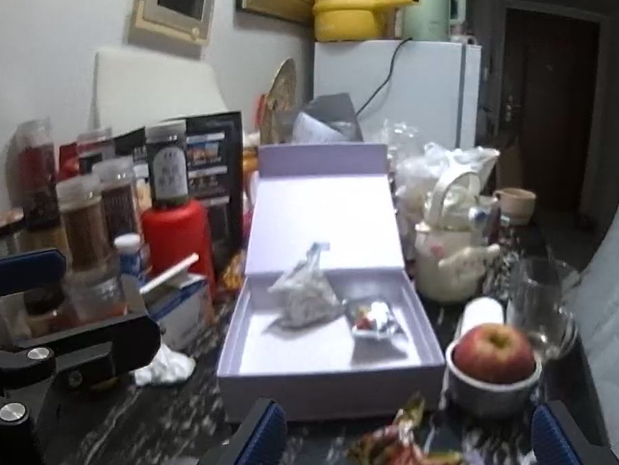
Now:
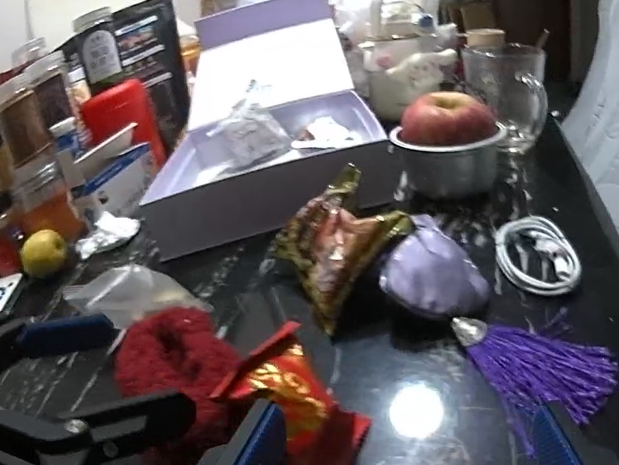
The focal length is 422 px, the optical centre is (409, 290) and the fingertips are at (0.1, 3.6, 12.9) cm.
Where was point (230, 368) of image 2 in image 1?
out of view
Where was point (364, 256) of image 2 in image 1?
out of view
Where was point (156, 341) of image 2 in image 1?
out of view
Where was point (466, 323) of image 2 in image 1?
out of view
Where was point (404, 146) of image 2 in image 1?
[459, 376]
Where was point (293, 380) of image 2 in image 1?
out of view
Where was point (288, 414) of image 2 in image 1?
out of view
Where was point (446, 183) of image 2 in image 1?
[485, 406]
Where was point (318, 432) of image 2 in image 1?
out of view
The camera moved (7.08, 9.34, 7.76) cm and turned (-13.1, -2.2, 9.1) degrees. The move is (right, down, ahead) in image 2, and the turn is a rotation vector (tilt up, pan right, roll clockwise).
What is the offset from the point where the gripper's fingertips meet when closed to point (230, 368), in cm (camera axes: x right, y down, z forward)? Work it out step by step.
Same point in image 1: out of view, so can't triangulate
Estimated depth ~ 17.3 cm
Right of the camera ~ -7.9 cm
Down from the camera ~ 3.4 cm
Offset = (right, down, depth) - fingertips = (-7.9, 3.4, 17.3) - (0.1, 3.6, 12.9) = (-8.0, -0.2, 4.4) cm
Between the fingers? no
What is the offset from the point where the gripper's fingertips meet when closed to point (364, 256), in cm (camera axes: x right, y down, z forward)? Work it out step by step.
Same point in image 1: out of view, so can't triangulate
Estimated depth ~ 23.7 cm
Right of the camera = (x - centre x) * depth / focal length = (364 - 409) * 23.7 / 422 = -2.5 cm
Down from the camera = (y - centre y) * depth / focal length = (256 - 290) * 23.7 / 422 = -1.9 cm
Offset = (right, down, depth) - fingertips = (-2.5, -1.9, 23.7) - (0.1, 3.6, 12.9) = (-2.6, -5.5, 10.8) cm
Between the fingers? no
